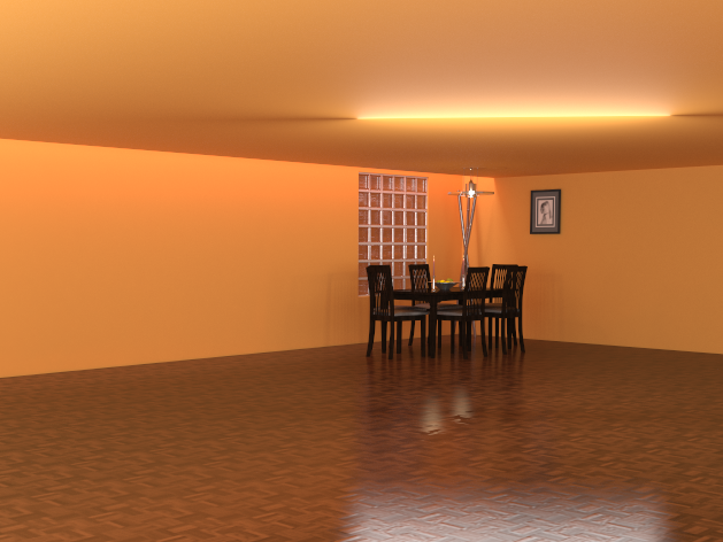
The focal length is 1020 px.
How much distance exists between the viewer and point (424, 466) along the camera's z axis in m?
4.51

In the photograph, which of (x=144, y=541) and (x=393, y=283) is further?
(x=393, y=283)

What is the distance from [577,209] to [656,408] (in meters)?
4.48

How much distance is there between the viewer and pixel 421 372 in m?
7.90

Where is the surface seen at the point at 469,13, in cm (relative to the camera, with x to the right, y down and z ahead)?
(34, -81, 328)

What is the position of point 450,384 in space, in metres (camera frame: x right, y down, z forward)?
(0.63, 0.81, 7.25)

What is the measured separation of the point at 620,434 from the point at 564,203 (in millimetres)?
5469

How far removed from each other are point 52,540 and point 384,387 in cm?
392

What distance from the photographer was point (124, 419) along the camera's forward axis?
18.6ft

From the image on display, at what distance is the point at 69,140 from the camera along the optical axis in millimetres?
7145

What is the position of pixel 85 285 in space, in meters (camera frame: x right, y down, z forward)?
(-2.17, 0.11, 7.97)

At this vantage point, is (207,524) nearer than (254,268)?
Yes

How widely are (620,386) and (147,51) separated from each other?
4522 millimetres

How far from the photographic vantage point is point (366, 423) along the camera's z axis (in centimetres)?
562

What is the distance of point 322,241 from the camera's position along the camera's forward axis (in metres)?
9.86

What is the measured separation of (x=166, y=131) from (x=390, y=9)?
3.62 metres

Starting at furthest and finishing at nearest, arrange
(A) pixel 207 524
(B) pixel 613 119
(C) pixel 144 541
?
1. (B) pixel 613 119
2. (A) pixel 207 524
3. (C) pixel 144 541

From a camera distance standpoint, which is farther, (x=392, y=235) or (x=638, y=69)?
(x=392, y=235)

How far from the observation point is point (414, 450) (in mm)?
4866

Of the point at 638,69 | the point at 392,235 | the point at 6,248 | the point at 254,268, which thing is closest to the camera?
the point at 638,69

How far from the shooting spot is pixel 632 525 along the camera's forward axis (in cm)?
358

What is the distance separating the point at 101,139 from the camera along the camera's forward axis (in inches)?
278

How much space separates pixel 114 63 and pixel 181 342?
4769mm
